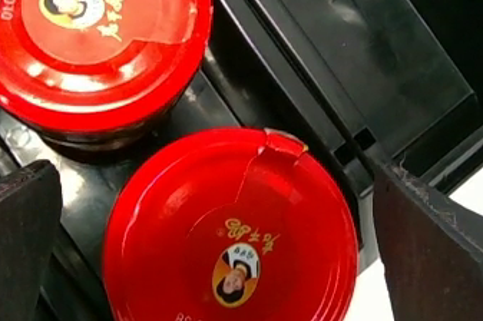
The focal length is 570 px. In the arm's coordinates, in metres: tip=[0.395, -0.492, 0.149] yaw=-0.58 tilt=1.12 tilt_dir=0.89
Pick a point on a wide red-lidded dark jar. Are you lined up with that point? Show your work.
Wide red-lidded dark jar: at (231, 255)
Going straight down, the gripper lands at: (214, 174)
Offset right in the picture: about 0.003 m
Offset up in the picture: about -0.021 m
Picture right, in the arm's axes = (cos(yaw), sin(yaw)) = (cos(-0.58), sin(-0.58)) = (0.836, -0.548)
Picture up, in the arm's axes = (-sin(yaw), cos(yaw)) = (0.548, 0.836)
Move = offset right * picture right + offset up * picture up = 0.003 * (0.836, -0.548) + (-0.021) * (0.548, 0.836) = (-0.009, -0.019) m
New position = tip + move = (0.395, -0.492) + (-0.009, -0.019) = (0.386, -0.511) m
Length of the move = sqrt((-0.009)^2 + (-0.019)^2) = 0.021 m
Lined up (within 0.02 m)? 0.021 >= 0.02, so no
